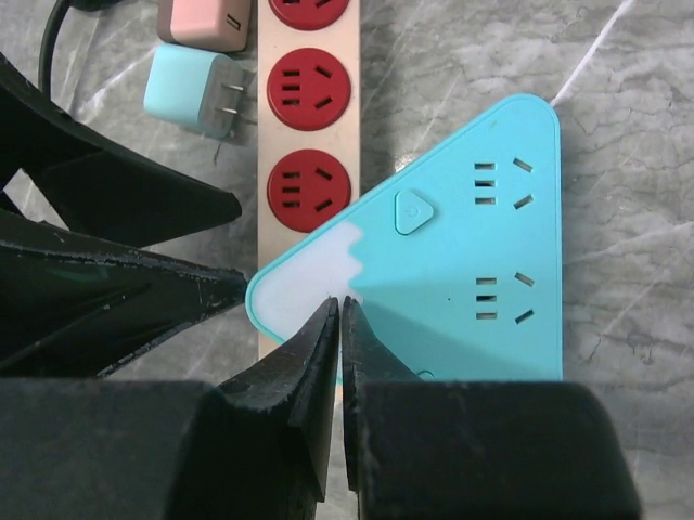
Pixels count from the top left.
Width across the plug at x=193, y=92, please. ~4.8 cm.
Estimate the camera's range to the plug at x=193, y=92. ~22.3 cm.
